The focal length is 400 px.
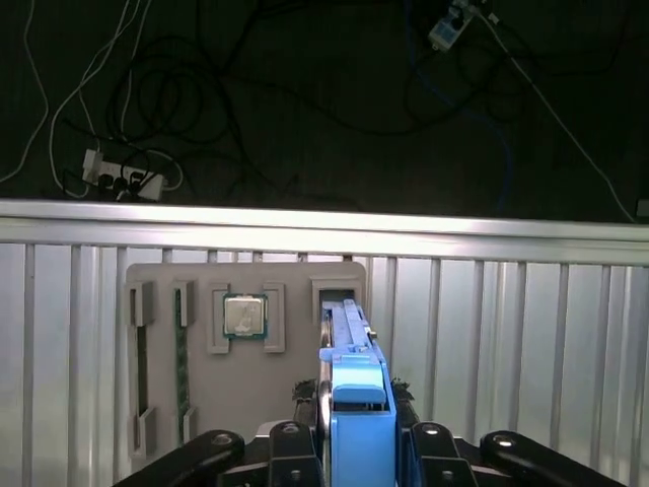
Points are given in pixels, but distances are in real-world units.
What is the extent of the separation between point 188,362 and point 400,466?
261mm

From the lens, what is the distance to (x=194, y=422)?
0.337m

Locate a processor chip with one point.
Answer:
[244,316]

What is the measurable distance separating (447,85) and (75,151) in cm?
108.3

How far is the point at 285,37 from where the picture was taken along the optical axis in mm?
1123

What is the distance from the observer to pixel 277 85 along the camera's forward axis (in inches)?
44.53

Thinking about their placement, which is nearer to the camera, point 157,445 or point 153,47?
point 157,445

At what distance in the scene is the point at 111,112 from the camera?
1.131 meters

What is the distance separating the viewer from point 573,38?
1156mm

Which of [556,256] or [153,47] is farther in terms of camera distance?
[153,47]

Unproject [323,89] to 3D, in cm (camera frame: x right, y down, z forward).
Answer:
(-0.1, -45.0, 113.6)

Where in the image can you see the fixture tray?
[295, 376]

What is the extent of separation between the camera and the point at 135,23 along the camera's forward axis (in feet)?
3.679

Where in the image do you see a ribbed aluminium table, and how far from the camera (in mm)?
(507, 336), 360 mm

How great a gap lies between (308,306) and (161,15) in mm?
1141

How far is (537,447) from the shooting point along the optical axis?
10.0 centimetres

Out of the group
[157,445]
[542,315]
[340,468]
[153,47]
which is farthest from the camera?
[153,47]

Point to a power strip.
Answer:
(123, 176)

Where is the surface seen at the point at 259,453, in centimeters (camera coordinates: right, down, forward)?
(-1.7, 5.4, 10.4)

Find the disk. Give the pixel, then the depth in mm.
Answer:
(350,346), 159 mm

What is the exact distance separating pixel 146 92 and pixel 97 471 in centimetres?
105.1

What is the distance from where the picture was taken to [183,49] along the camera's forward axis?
1.123 metres
